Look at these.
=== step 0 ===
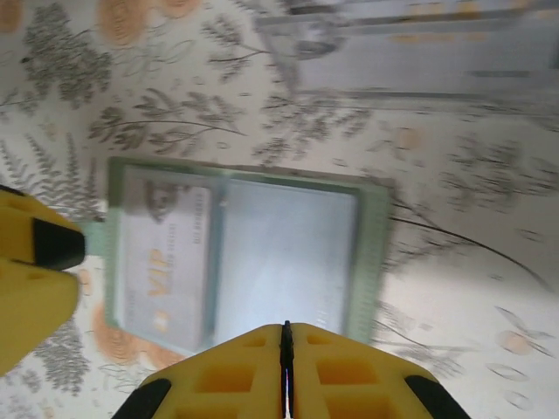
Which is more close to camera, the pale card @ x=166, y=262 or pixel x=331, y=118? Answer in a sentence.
Pixel x=331, y=118 is closest.
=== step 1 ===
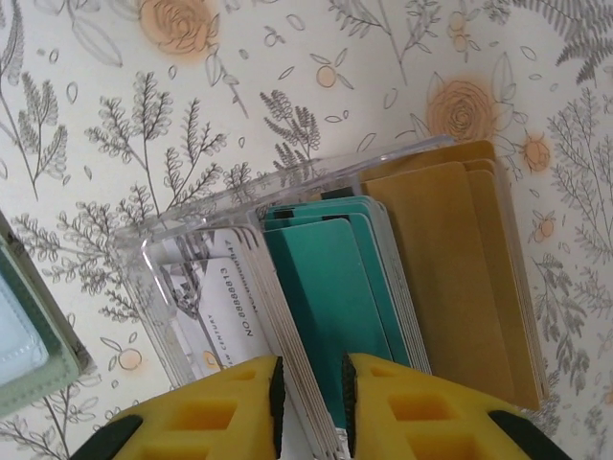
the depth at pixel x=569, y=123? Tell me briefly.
Estimated at 8.6 inches.
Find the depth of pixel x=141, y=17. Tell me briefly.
Roughly 5.6 inches.
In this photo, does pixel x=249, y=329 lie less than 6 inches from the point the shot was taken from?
yep
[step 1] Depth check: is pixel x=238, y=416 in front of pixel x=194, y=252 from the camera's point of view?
yep
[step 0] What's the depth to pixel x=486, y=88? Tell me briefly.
Maybe 4.7 inches.
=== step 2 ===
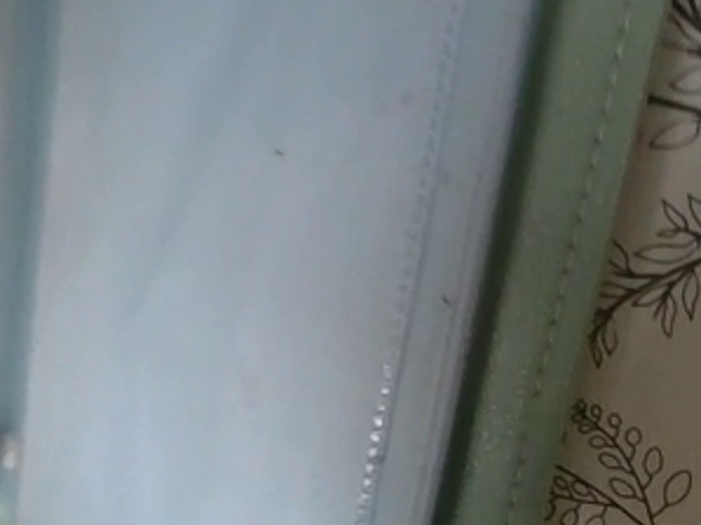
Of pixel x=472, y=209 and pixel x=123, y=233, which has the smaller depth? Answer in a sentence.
Pixel x=472, y=209 sits closer.
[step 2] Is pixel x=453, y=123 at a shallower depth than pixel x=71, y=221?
yep
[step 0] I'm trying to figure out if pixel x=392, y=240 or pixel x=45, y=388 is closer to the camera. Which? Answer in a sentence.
Pixel x=392, y=240 is closest.
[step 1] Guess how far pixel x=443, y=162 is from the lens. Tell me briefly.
Around 4.5 inches.
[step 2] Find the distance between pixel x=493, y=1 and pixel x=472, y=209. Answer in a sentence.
It's about 0.9 inches.
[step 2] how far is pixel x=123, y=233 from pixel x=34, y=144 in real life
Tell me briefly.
approx 0.7 inches
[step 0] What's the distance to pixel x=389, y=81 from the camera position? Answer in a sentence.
Its depth is about 5.1 inches.
